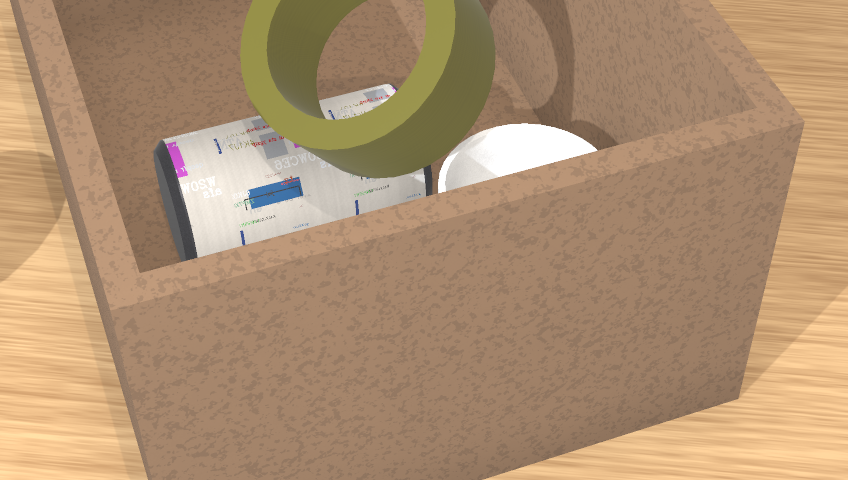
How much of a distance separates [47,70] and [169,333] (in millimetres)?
130

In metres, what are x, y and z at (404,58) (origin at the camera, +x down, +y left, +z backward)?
(-0.101, 0.011, -0.842)

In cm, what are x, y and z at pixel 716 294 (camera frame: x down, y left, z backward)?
(2.2, -11.9, -62.0)

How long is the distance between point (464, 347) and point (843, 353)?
214 mm

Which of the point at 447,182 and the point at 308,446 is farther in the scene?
the point at 447,182

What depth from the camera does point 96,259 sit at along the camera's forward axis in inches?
20.32

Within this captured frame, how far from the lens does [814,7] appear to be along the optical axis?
874 millimetres

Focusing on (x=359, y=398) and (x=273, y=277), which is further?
(x=359, y=398)

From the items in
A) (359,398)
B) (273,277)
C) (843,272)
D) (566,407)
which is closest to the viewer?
(273,277)

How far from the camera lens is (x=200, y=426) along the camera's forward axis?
22.08 inches

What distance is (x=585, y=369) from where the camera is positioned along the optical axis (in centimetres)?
62.4

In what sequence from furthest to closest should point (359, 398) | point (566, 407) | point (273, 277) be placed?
point (566, 407), point (359, 398), point (273, 277)

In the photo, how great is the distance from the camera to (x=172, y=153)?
697 mm

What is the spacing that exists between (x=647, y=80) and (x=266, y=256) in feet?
0.716

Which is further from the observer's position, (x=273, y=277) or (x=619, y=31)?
(x=619, y=31)

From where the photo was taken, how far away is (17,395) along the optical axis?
0.689 metres

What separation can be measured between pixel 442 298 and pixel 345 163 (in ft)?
0.415

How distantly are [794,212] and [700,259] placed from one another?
0.184 meters

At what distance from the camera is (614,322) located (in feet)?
1.994

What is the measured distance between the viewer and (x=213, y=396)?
551 millimetres

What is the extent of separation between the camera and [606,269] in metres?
0.581

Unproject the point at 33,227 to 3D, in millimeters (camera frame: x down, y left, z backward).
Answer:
(-6, 196, -760)

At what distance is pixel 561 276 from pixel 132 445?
0.219 m
